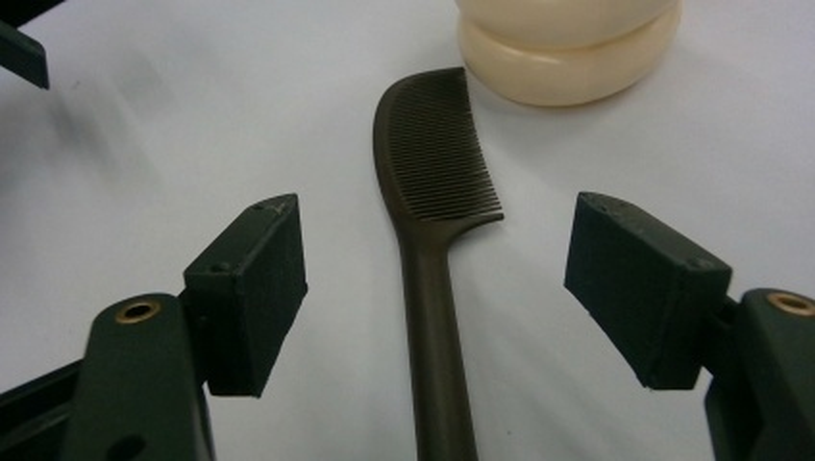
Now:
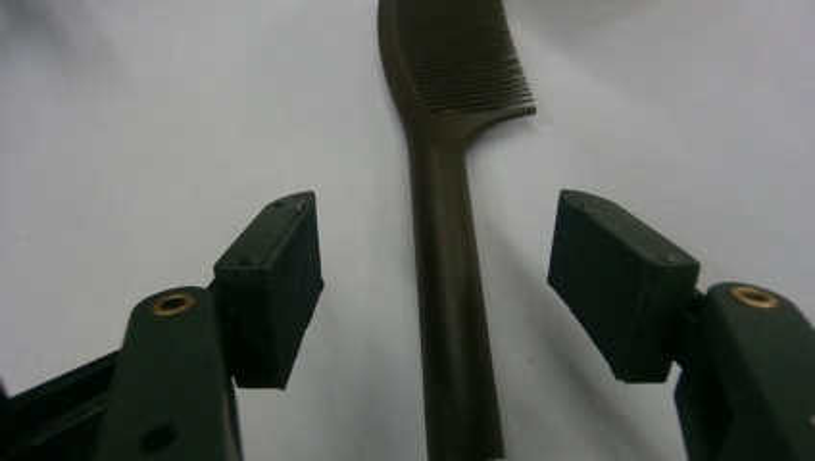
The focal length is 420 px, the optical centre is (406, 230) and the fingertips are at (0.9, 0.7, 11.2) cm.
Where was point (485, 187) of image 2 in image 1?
[465, 282]
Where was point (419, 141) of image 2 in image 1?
[409, 243]
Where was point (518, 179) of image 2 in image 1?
[492, 275]
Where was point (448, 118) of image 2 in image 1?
[431, 225]
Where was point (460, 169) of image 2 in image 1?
[443, 267]
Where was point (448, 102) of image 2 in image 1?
[431, 211]
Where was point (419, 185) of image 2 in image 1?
[410, 282]
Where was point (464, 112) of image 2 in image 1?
[444, 219]
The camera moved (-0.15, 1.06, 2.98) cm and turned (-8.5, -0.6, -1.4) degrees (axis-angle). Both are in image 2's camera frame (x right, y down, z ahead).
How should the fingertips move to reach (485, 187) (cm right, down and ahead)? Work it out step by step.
Match in image 1: (465, 282)
Lens distortion: small
Without the rotation = (465, 282) rotated by (8.5, 0.6, 1.4) degrees = (469, 221)
Parallax in y = 221 − 187 = 34 px
Pixels from centre = 221 − 230 = -9 px
Depth = (focal length × move down − pixels from centre × move ahead) ÷ parallax = (420 × 1.06 − (-9) × 2.98) ÷ 34 = (445.2 − (-26.82)) ÷ 34 = 472.02 ÷ 34 = 13.9 cm
Right of the camera = (x − centre x) × depth ÷ focal length = (485 − 406) × 13.9 ÷ 420 = 2.6 cm
Down from the camera = (y − centre y) × depth ÷ focal length = (187 − 230) × 13.9 ÷ 420 = -1.4 cm
From the fingertips = (right, down, depth) − fingertips = (2.6, -1.4, 13.9) − (0.9, 0.7, 11.2) = (1.7, -2.1, 2.7) cm
Between the fingers? no
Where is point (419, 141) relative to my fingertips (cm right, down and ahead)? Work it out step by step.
Match in image 1: (409, 243)
Lens distortion: small
Without the rotation = (409, 243) rotated by (8.5, 0.6, 1.4) degrees = (414, 181)
Parallax in y = 181 − 141 = 40 px
Pixels from centre = 181 − 230 = -49 px
Depth = (focal length × move down − pixels from centre × move ahead) ÷ parallax = (420 × 1.06 − (-49) × 2.98) ÷ 40 = (445.2 − (-146.02)) ÷ 40 = 591.22 ÷ 40 = 14.8 cm
Right of the camera = (x − centre x) × depth ÷ focal length = (419 − 406) × 14.8 ÷ 420 = 0.5 cm
Down from the camera = (y − centre y) × depth ÷ focal length = (141 − 230) × 14.8 ÷ 420 = -3.1 cm
From the fingertips = (right, down, depth) − fingertips = (0.5, -3.1, 14.8) − (0.9, 0.7, 11.2) = (-0.4, -3.8, 3.6) cm
Between the fingers? no
